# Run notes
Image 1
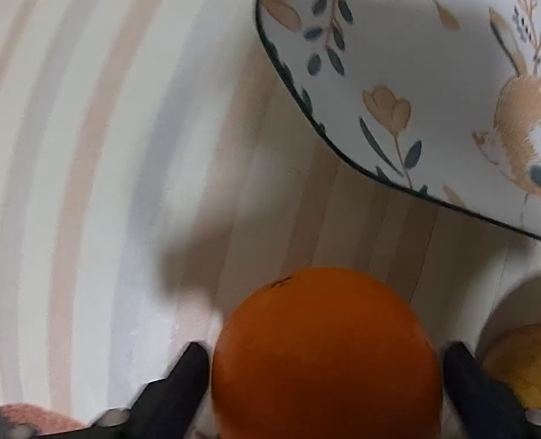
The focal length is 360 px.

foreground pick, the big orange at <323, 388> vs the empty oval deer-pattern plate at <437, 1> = The big orange
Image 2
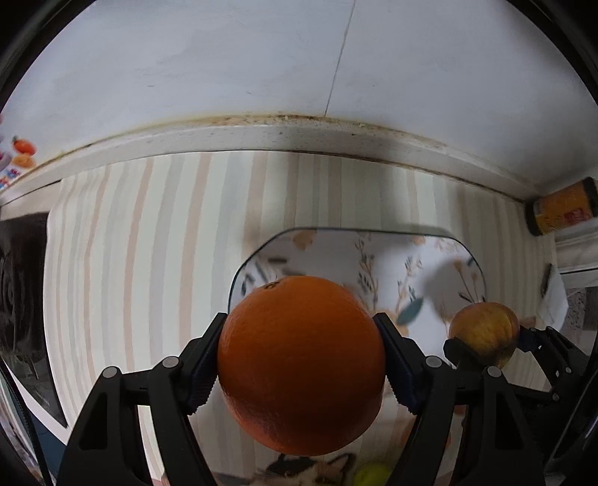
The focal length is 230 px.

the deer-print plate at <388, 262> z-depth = 21.3 cm
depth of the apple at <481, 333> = 11.5 cm
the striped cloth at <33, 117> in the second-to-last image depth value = 13.5 cm
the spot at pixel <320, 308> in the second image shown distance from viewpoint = 8.3 cm
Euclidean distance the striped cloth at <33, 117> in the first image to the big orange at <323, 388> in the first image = 16.4 cm
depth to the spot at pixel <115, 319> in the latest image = 19.3 cm
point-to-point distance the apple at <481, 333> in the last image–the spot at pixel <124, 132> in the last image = 38.9 cm
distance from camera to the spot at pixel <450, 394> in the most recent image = 5.0 cm
